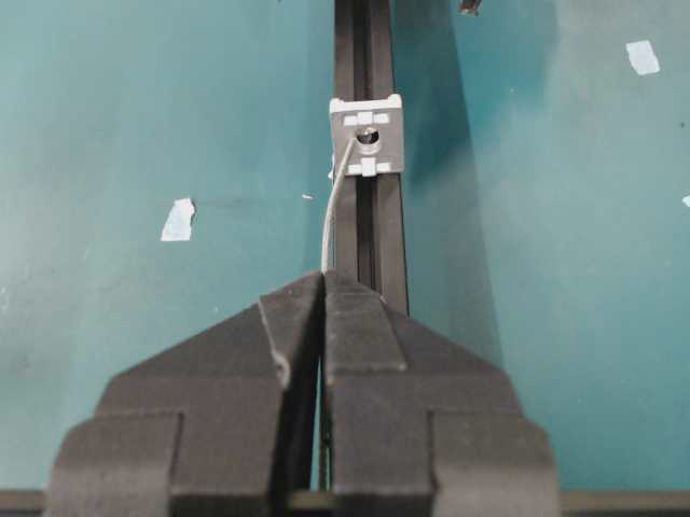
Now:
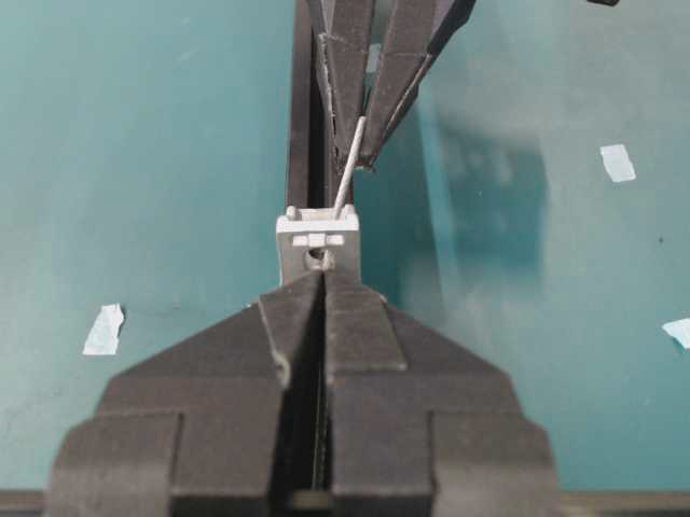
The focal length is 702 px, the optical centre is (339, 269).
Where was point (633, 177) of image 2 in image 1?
[657, 70]
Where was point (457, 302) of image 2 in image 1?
[494, 185]
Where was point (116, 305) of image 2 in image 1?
[187, 199]
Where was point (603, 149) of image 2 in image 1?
[628, 45]
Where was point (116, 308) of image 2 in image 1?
[187, 202]
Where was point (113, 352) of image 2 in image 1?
[188, 238]
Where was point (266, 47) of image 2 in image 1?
out of view
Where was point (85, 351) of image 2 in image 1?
[163, 238]
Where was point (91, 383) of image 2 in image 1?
[170, 264]
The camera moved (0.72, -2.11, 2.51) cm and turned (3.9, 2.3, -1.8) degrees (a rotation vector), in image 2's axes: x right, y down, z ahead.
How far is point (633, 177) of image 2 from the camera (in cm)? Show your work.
Same point in image 1: (657, 70)
Lens distortion: small
With the camera's turn undone = (657, 70) rotated by (-3.9, -2.3, 1.8) degrees = (624, 133)
Parallax in y = 133 - 177 = -44 px
Pixels from centre = 133 - 269 = -136 px
Depth = (focal length * move down - pixels from centre * move ahead) / parallax = (702 * (-2.11) - (-136) * 2.51) / (-44) = (-1481.22 - (-341.36)) / (-44) = -1139.86 / (-44) = 25.9 cm
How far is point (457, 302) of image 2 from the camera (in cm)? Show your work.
Same point in image 1: (494, 185)
Lens distortion: small
With the camera's turn undone = (494, 185) rotated by (-3.9, -2.3, 1.8) degrees = (466, 238)
Parallax in y = 238 - 302 = -64 px
Pixels from centre = 238 - 269 = -31 px
Depth = (focal length * move down - pixels from centre * move ahead) / parallax = (702 * (-2.11) - (-31) * 2.51) / (-64) = (-1481.22 - (-77.81)) / (-64) = -1403.41 / (-64) = 21.9 cm
